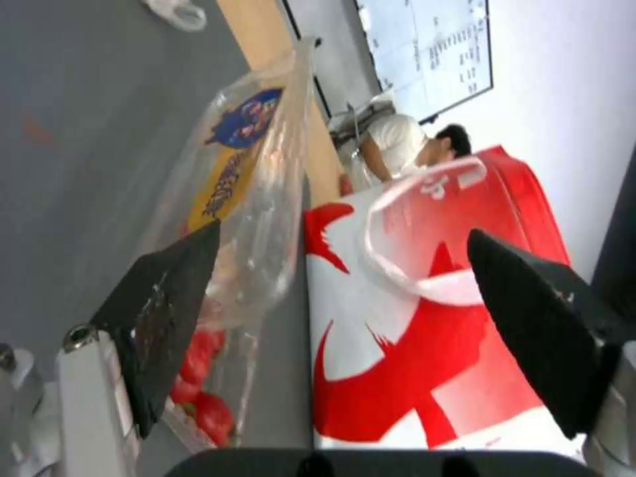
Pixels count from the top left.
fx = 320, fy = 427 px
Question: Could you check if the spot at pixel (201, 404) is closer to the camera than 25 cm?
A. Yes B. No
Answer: A.

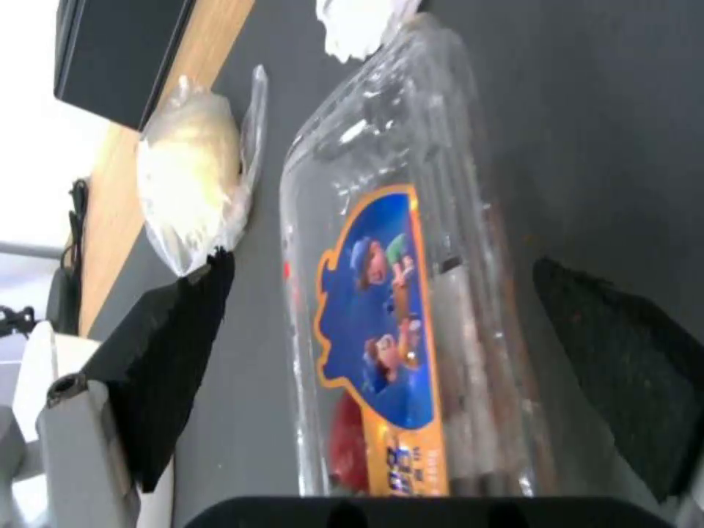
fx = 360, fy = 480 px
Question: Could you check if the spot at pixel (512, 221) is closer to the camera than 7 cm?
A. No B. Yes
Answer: A.

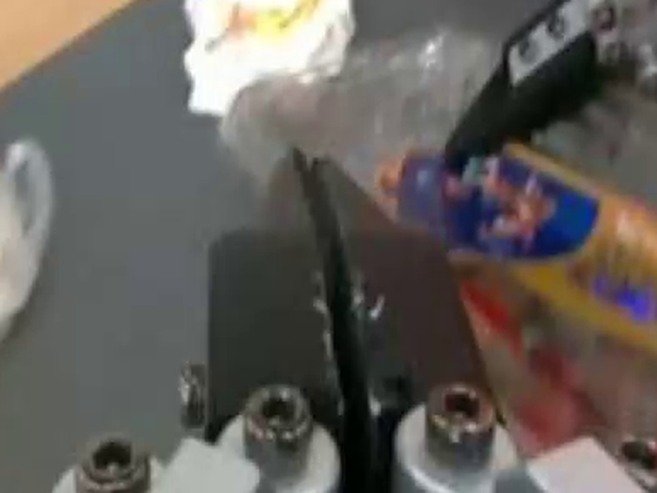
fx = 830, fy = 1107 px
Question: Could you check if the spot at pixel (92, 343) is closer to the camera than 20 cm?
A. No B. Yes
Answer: A.

